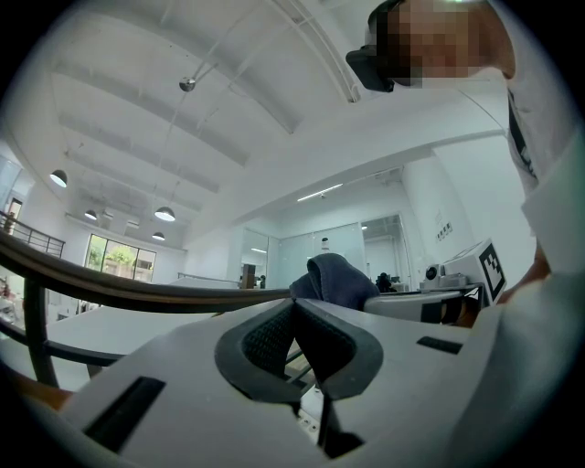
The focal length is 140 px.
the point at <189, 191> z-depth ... 15 ft
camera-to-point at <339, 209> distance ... 14 ft
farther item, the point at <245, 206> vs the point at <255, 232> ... the point at <255, 232>
